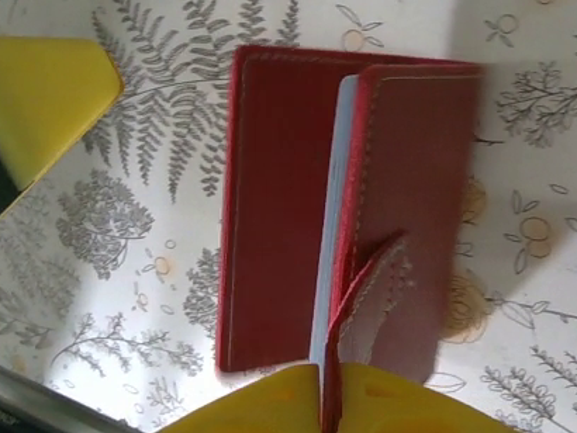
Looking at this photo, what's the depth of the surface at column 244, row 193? Somewhere near 13.9 cm.
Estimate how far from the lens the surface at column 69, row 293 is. I'd estimate 31.9 cm.
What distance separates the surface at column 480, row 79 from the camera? The surface at column 480, row 79 sits about 16.6 cm away.
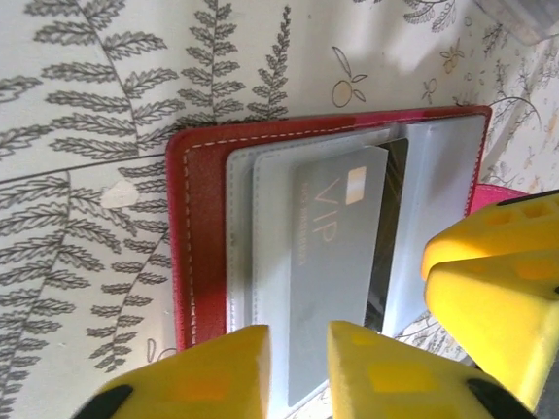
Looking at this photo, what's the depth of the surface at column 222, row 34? Somewhere near 8.1 cm.
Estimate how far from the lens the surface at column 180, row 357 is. I'd estimate 7.5 cm.
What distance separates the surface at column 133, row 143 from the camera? The surface at column 133, row 143 sits about 7.6 cm away.
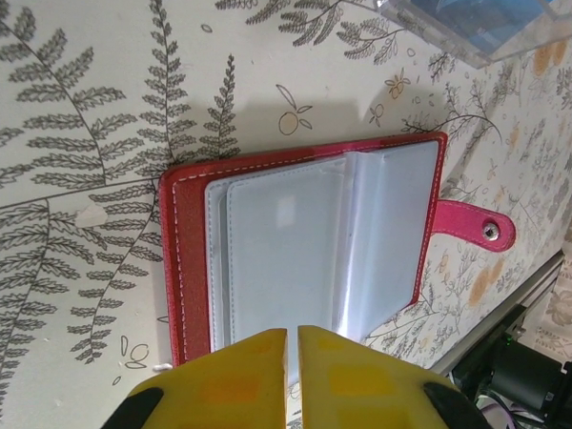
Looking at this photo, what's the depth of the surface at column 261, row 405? Somewhere near 5.8 cm.
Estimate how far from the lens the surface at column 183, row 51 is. I'd estimate 9.5 cm.
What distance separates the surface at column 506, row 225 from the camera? The surface at column 506, row 225 sits about 19.2 cm away.
